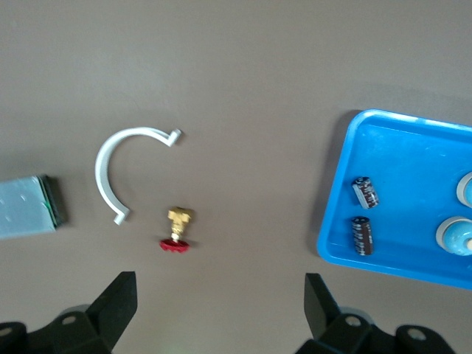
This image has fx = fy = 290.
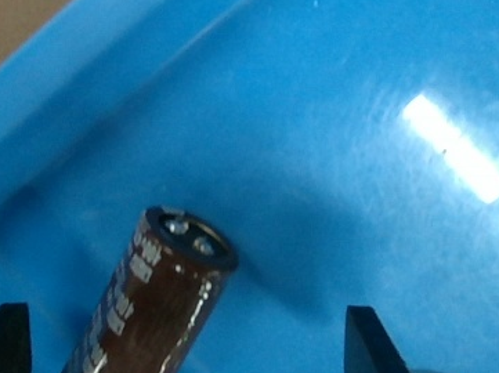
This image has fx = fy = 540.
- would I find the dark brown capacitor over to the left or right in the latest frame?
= left
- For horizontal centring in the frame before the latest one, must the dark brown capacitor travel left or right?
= left
